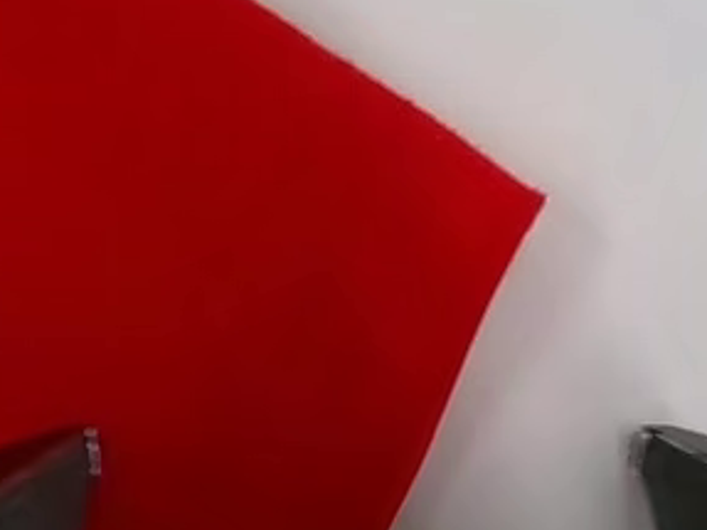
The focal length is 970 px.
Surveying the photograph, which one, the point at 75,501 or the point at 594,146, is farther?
the point at 594,146

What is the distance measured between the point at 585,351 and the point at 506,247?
0.01m

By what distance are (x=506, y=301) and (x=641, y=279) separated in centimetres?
1.6

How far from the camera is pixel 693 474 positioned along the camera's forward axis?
0.09 m

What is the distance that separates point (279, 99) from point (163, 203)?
0.057ft

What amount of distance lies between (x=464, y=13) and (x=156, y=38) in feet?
0.12

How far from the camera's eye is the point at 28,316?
0.10m

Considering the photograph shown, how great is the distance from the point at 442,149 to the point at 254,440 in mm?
38

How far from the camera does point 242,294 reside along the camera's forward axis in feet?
0.33

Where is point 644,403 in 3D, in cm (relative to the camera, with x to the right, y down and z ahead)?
(3.2, 1.5, 10.5)

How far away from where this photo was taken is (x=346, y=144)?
0.11 metres

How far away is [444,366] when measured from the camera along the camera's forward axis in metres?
0.10

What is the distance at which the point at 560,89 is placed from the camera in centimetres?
11.6

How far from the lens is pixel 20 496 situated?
7.4 centimetres

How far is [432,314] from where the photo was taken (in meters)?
0.10

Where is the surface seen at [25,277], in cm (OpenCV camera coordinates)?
(-3.5, 0.1, 10.2)

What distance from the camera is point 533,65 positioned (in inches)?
4.60

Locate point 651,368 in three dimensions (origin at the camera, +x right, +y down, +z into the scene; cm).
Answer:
(3.3, 1.1, 10.6)

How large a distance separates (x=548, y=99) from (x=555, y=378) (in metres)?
0.03
